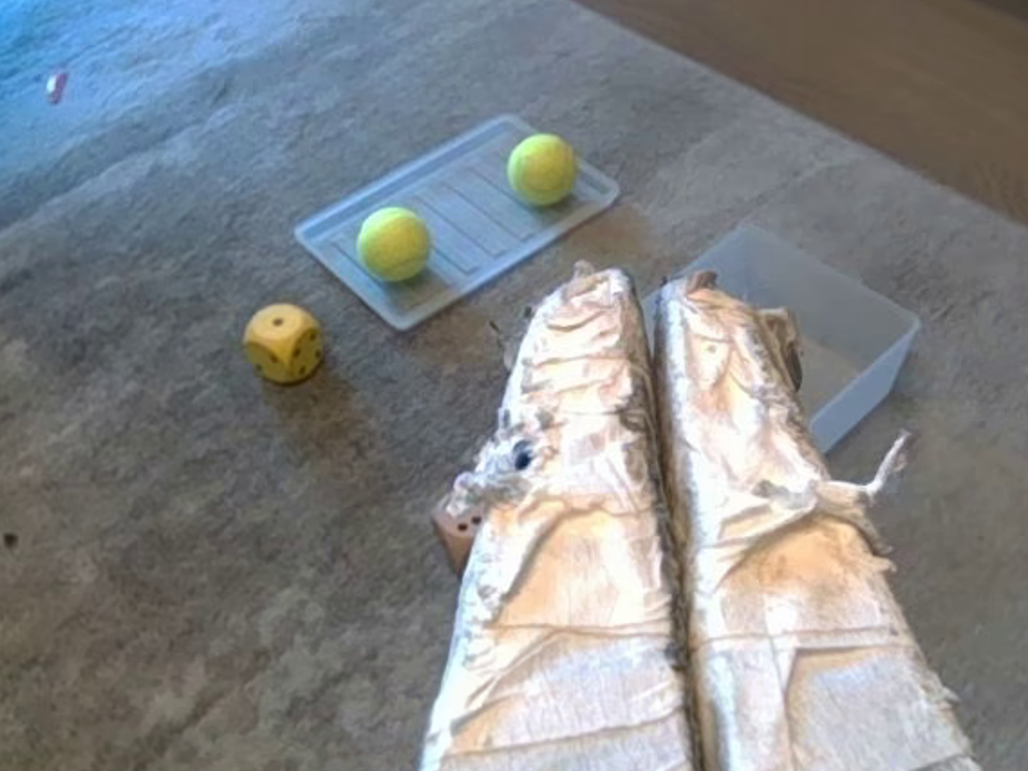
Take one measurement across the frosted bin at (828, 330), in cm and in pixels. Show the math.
Physical span ~ 18.6 cm
Edges: (746, 224), (882, 400)
Span in the image = sqrt((882 - 746)**2 + (400 - 224)**2) = 222 px
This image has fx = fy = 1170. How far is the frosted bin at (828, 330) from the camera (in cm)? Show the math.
Distance from the camera = focal length * physical span / span in the image = 1170 * 18.6 / 222 = 98.0 cm
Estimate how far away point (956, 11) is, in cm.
132.1
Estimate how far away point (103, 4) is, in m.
1.47
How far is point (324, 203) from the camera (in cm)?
115.9
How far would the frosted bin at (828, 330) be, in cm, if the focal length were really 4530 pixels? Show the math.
Distance from the camera = focal length * physical span / span in the image = 4530 * 18.6 / 222 = 379.5 cm
